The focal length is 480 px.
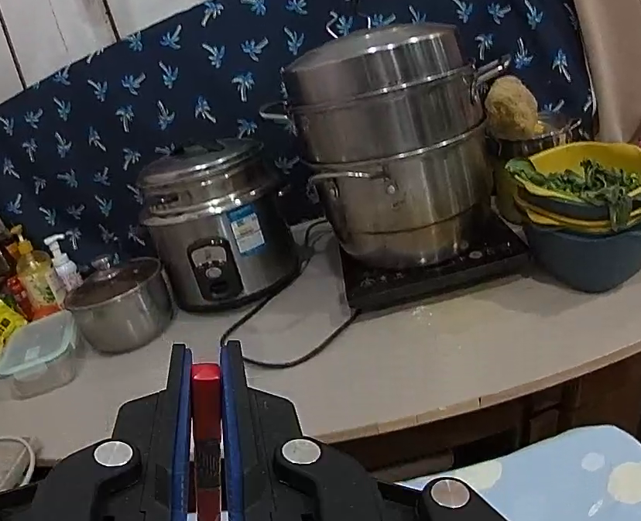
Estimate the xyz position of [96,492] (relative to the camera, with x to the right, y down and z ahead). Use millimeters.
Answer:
(-32, 36, 61)

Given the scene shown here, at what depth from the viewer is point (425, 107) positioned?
589mm

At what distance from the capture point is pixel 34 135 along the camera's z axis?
0.947m

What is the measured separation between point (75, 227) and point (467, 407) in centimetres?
99.8

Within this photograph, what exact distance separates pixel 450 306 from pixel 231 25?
26.30 inches

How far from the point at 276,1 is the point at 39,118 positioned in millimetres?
597

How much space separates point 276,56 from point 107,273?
0.533 metres

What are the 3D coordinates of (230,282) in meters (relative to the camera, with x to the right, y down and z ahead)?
(-0.147, 0.036, 0.775)

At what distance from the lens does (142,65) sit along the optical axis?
0.890m

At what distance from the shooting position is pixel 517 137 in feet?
2.430

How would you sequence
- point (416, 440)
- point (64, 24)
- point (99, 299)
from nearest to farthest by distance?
1. point (416, 440)
2. point (99, 299)
3. point (64, 24)

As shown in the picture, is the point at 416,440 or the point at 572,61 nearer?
the point at 416,440

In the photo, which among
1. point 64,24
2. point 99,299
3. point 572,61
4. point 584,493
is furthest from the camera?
point 64,24

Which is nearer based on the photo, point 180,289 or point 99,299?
point 99,299

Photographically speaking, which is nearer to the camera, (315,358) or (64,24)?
(315,358)

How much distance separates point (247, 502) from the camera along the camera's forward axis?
6.9 cm

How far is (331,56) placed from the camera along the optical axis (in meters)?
0.587

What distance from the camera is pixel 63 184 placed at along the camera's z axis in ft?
3.335

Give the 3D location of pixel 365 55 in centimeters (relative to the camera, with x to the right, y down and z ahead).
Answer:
(6.6, -25.2, 56.1)

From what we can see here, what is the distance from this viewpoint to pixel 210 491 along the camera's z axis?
0.109 meters

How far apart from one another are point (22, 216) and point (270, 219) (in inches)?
27.40

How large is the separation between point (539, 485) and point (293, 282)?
22.38 inches

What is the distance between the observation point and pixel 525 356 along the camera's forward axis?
0.530 m
